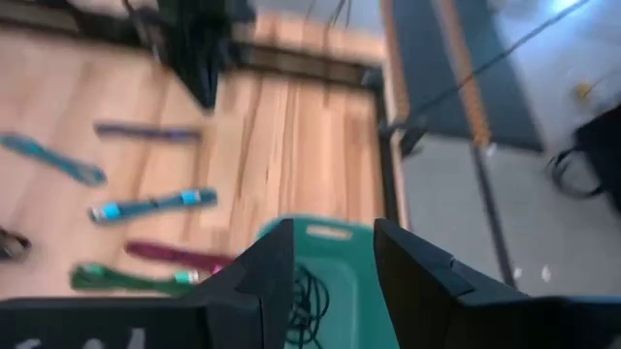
Operator: What's the camera depth reading for the surface at [214, 97]? Tell me briefly.
Robot: Approximately 15.6 inches.
Operator: For this image, determine the depth of the surface at [458, 142]. Tell me briefly.
Robot: About 71.4 inches from the camera.
Operator: How far does the surface at [464, 167] lie from the point of view of this shot? Tell me briefly.
Robot: Depth: 68.5 inches.
